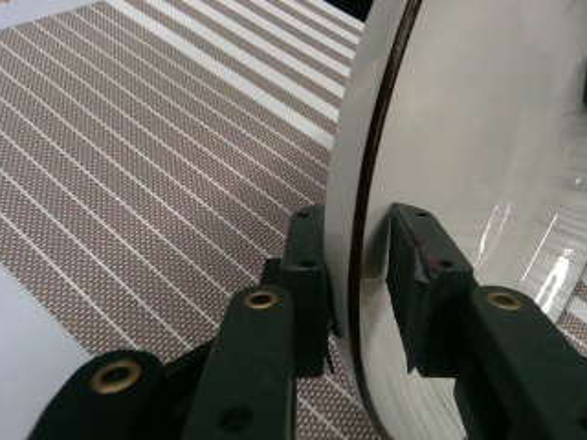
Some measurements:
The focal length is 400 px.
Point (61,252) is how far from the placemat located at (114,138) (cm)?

~7 centimetres

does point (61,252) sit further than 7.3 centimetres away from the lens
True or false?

True.

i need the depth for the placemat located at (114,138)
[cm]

About 21 centimetres.

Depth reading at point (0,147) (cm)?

20 centimetres from the camera.

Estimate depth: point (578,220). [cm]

The camera is 19 centimetres from point (578,220).

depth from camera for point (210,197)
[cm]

20 centimetres.

